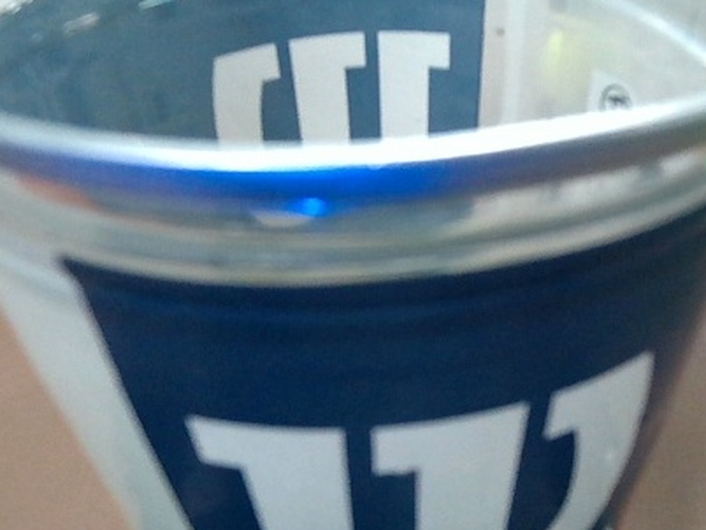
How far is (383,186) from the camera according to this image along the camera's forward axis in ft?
0.213

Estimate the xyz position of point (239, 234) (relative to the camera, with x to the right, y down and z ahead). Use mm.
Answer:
(-11, -3, 69)

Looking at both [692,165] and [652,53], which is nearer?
[692,165]

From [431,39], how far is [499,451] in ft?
0.354

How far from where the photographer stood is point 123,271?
0.239 feet

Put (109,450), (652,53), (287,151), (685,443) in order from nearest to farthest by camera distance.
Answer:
1. (287,151)
2. (109,450)
3. (652,53)
4. (685,443)

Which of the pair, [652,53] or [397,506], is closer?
[397,506]

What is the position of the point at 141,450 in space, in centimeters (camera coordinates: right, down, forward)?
(-2.5, 2.3, 8.5)

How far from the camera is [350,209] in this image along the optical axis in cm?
6.6

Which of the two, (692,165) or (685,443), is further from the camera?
(685,443)

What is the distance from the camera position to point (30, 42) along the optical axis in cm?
12.6

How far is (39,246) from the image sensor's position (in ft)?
0.243

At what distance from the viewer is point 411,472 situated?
7.9 centimetres

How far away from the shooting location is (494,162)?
2.60 inches

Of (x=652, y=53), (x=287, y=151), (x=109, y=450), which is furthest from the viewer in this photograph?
(x=652, y=53)

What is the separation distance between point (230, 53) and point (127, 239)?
0.312 ft

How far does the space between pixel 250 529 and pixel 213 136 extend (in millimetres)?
97

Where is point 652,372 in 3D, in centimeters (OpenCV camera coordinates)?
(4.1, 1.5, 8.7)

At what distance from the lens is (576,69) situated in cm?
14.2

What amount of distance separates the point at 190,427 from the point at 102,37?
89 mm

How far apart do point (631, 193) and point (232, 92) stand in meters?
0.109

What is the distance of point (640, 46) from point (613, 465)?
0.083 m

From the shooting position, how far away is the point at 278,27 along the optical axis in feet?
0.518
